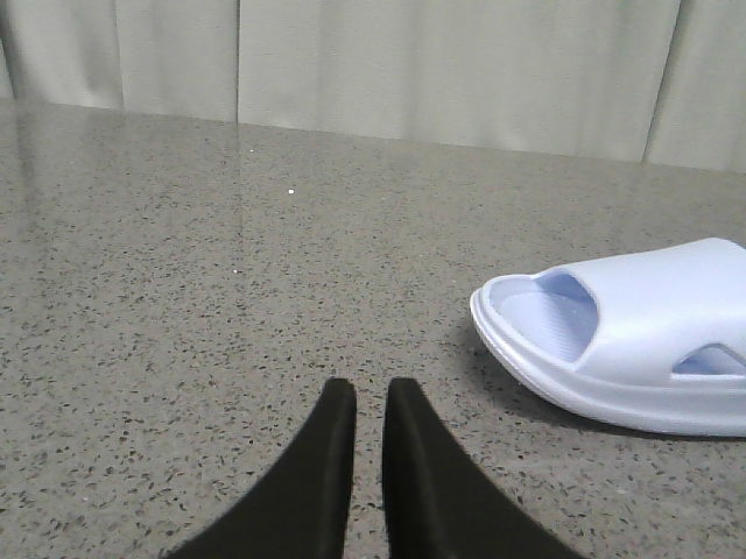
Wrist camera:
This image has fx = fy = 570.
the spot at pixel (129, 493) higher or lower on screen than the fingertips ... lower
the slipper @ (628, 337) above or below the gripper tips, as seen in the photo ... above
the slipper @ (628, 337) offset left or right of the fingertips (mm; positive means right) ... 101
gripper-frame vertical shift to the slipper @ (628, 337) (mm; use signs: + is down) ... 37
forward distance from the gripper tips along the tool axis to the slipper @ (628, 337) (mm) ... 101
